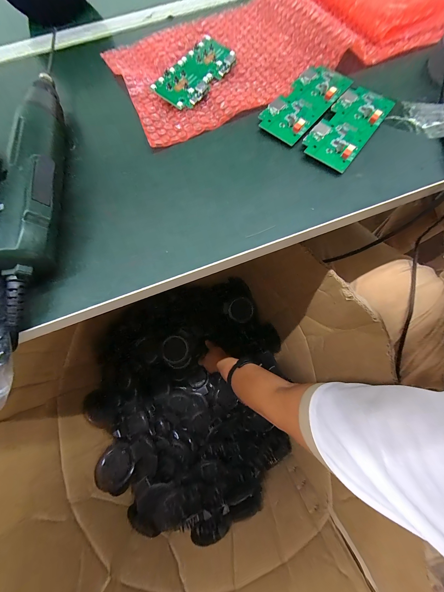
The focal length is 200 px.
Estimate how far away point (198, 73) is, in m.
0.242
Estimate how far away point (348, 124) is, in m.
0.214
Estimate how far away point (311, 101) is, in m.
0.227
